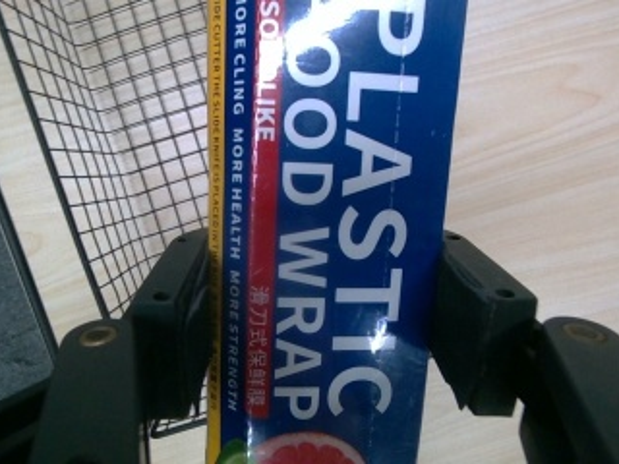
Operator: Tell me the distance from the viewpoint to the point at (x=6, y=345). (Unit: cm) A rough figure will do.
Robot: around 89 centimetres
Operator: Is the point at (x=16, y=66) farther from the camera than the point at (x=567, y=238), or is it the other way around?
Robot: the point at (x=567, y=238)
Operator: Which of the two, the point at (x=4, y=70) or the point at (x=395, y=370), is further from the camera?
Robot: the point at (x=4, y=70)
